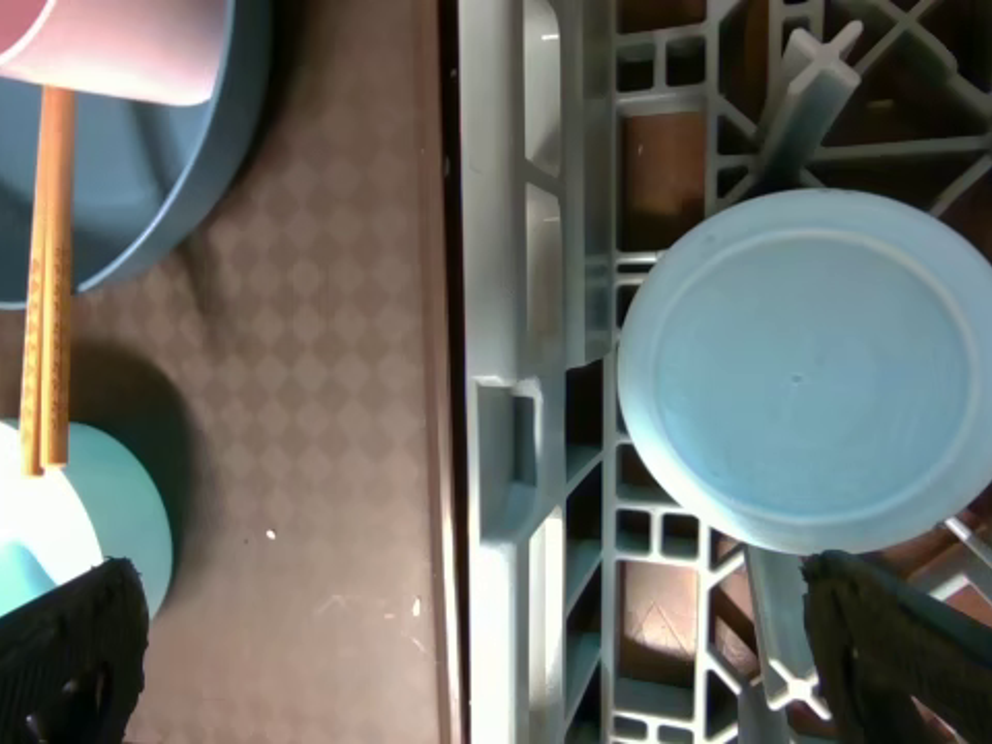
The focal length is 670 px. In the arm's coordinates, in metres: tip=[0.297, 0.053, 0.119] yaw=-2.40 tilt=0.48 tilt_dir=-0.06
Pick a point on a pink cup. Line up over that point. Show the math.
Pink cup: pixel (110, 48)
Where the gripper would land: (528, 531)
Offset right in the picture ≈ -0.128 m
Offset up in the picture ≈ 0.115 m
Picture right, in the arm's axes = (cos(yaw), sin(yaw)) = (cos(-2.40), sin(-2.40)) = (-0.737, -0.675)
Picture up, in the arm's axes = (-sin(yaw), cos(yaw)) = (0.675, -0.737)
Move = offset right × picture right + offset up × picture up = -0.128 × (-0.737, -0.675) + 0.115 × (0.675, -0.737) = (0.172, 0.002) m
Goal = tip + move = (0.297, 0.053) + (0.172, 0.002) = (0.469, 0.055) m
Distance to move = √(0.172² + 0.002²) = 0.172 m
Lined up to begin with (within 0.02 m)? 0.172 ≥ 0.02, so no
